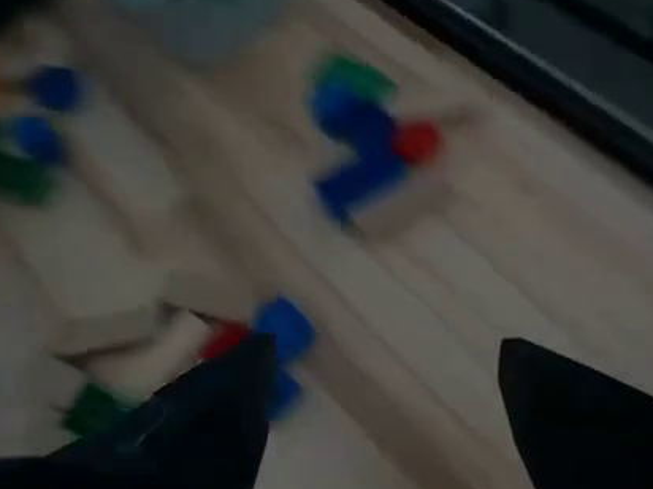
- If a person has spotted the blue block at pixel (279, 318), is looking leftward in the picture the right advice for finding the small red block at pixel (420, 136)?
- no
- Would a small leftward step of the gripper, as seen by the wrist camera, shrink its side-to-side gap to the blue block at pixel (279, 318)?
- yes
